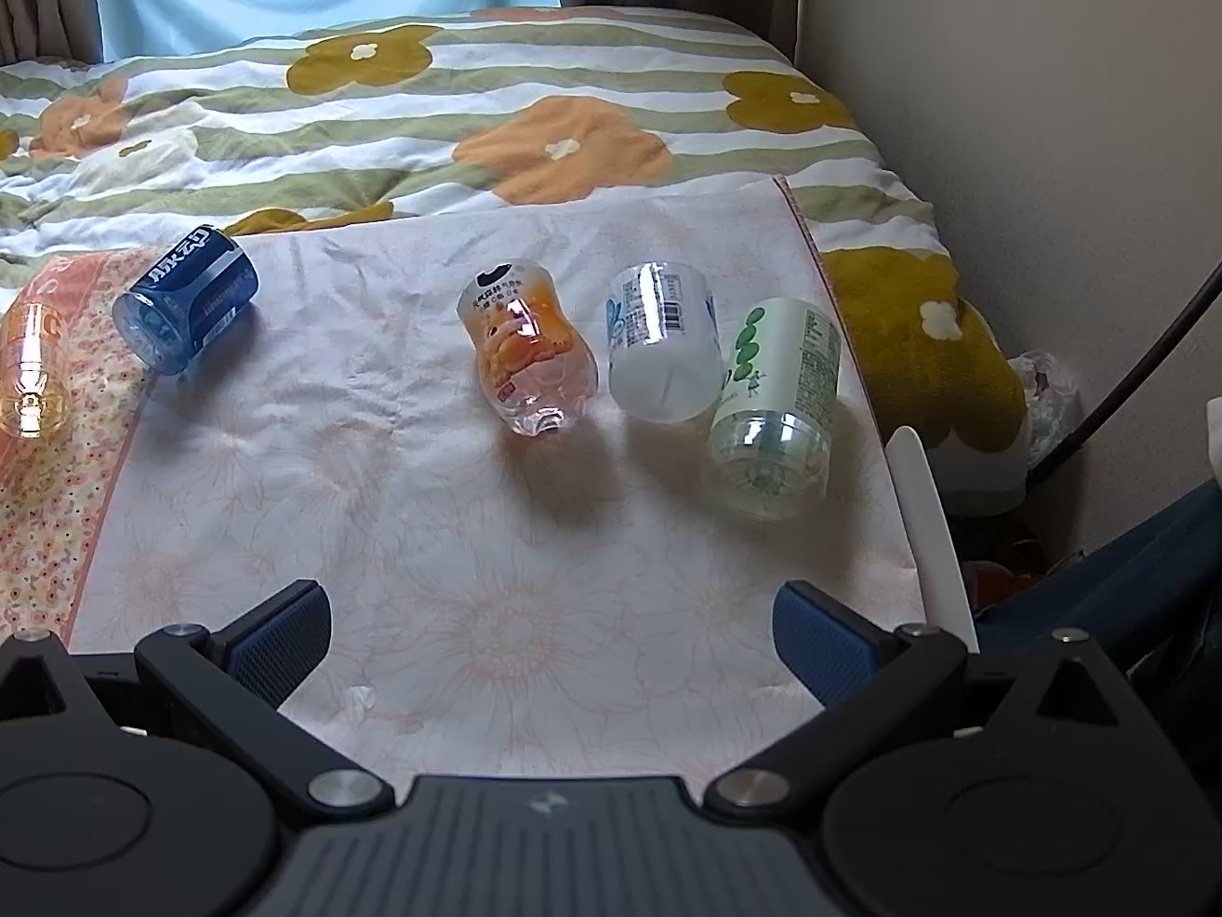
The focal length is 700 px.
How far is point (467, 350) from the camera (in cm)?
41.5
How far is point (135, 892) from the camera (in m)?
0.038
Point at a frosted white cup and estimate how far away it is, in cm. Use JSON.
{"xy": [663, 354], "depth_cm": 34.4}
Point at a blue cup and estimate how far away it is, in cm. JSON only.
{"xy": [189, 308], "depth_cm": 38.2}
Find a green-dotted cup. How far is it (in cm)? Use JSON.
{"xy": [775, 410], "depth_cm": 30.8}
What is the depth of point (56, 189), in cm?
91.2
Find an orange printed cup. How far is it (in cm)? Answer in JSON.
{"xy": [533, 359], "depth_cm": 33.4}
